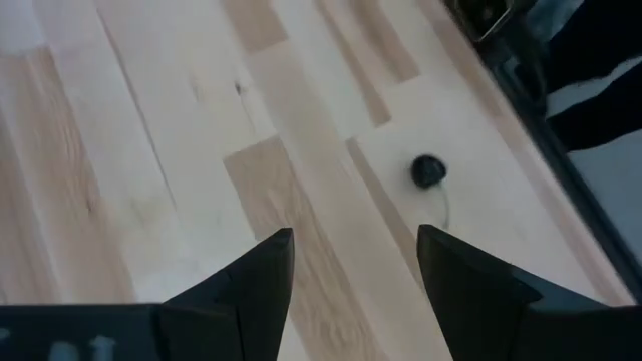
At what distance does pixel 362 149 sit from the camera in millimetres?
256

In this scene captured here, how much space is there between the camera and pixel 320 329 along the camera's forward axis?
22.3 cm

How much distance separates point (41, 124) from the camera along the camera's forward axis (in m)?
0.243

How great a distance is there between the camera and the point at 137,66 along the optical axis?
10.24 inches

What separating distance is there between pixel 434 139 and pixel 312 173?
4.07 inches

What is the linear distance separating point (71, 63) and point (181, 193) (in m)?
0.142

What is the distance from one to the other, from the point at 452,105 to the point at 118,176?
0.881 ft

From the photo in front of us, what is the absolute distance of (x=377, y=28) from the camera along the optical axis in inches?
11.18

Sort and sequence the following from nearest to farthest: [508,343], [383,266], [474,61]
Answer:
[508,343], [383,266], [474,61]

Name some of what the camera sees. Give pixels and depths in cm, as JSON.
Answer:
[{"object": "berry", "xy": [428, 170], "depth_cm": 24.5}]

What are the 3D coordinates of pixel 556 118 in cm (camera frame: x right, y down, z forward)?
(19.6, -5.5, 27.2)

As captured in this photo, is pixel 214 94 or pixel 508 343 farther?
pixel 214 94

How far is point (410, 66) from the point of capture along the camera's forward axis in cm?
27.7

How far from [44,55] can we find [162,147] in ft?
0.412

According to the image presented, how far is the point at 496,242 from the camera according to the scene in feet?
0.807

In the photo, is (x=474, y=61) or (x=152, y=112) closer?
(x=152, y=112)

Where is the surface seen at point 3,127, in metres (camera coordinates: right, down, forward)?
(-0.240, -0.042, 0.241)

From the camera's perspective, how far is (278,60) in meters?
0.270
